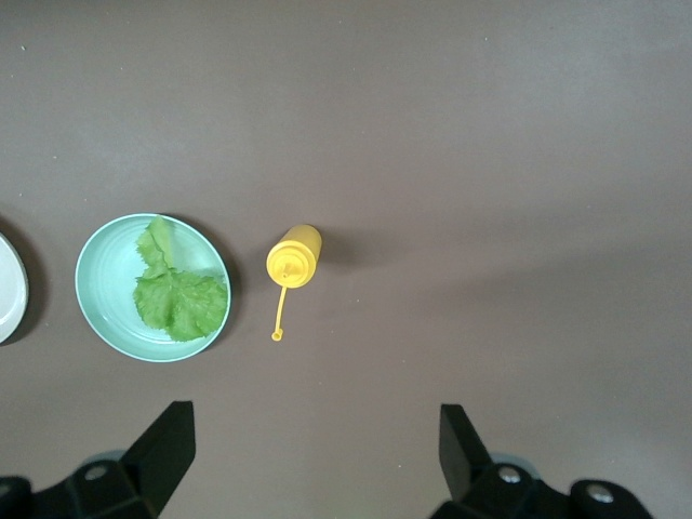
Relative to my fingertips, how far to the side is the lettuce leaf located at <174, 297>? Report lengths in meters.
For the lettuce leaf located at <174, 297>: 0.213 m to the left.

What about the yellow squeeze bottle located at <294, 256>, within 0.33 m of the jaw tips? True or false?
True

Given the gripper's current pointing direction, how far ahead of the fingertips is the lettuce leaf located at <174, 297>? Report lengths in meters.
Roughly 0.383 m ahead of the tips.

